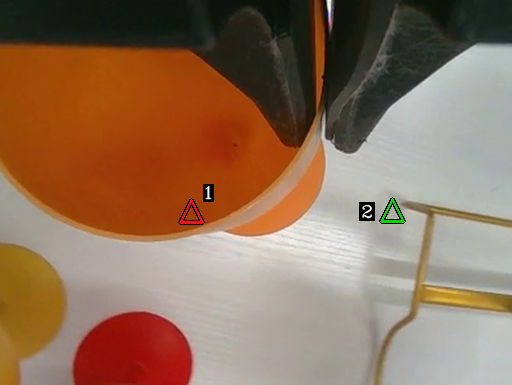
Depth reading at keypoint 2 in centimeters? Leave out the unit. 39
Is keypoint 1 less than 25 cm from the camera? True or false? true
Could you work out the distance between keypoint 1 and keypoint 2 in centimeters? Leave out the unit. 27
